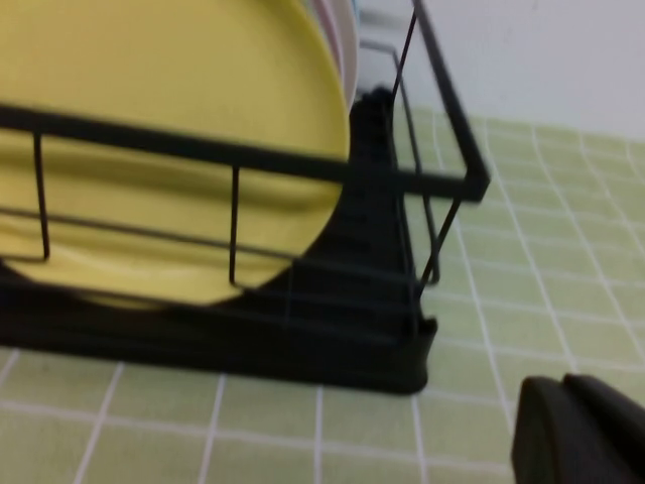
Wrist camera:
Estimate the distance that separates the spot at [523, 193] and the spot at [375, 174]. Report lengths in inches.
approx. 12.0 in
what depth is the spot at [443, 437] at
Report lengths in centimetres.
approx. 32.4 cm
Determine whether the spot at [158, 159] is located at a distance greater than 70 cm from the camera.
no
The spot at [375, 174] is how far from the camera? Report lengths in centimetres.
approx. 25.4 cm
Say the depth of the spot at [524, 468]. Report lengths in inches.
approx. 4.4 in
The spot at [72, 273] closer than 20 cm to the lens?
no
